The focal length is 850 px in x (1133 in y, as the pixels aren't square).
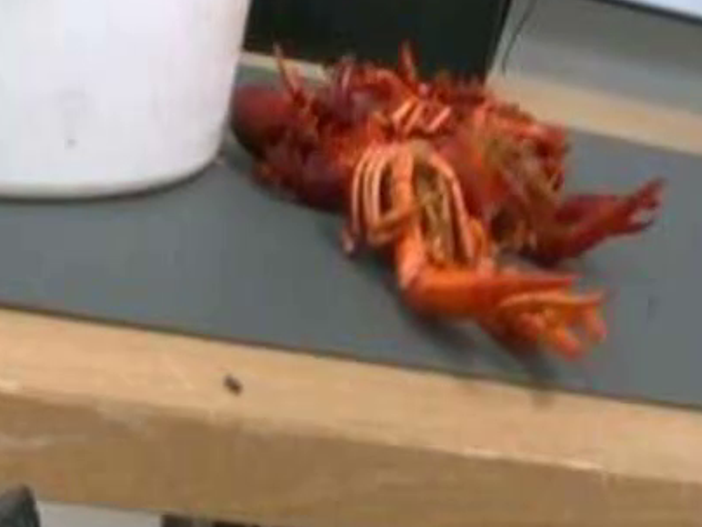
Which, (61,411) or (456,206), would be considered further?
(456,206)

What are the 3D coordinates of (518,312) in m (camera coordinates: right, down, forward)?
(0.046, 0.011, 0.240)

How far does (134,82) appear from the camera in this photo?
0.284 metres

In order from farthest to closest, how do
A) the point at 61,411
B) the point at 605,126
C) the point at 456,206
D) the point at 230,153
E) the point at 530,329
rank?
the point at 605,126, the point at 230,153, the point at 456,206, the point at 530,329, the point at 61,411

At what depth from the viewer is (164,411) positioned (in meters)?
0.188

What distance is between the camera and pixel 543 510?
8.17 inches

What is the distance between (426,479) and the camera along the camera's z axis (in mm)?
201

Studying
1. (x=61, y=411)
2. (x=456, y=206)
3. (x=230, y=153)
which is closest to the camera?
(x=61, y=411)

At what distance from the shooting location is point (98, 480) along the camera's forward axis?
0.614ft

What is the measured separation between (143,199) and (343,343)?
0.106 metres

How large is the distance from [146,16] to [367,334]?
0.108 metres

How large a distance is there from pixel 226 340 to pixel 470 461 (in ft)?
0.224

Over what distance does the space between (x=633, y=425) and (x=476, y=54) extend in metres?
0.504

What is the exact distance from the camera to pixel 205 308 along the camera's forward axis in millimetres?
235

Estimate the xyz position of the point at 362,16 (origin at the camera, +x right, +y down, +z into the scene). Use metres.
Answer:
(0.007, -0.141, 0.680)

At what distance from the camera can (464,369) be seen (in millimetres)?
235

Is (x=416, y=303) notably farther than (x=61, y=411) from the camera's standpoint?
Yes

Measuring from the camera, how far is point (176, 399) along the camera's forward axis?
192 mm

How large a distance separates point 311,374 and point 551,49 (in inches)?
113.50

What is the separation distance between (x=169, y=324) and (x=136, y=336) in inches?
0.41

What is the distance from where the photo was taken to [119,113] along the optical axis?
28.5 centimetres

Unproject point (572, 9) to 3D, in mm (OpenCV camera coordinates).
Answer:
(727, -619, 2936)

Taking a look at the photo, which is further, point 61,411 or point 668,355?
point 668,355
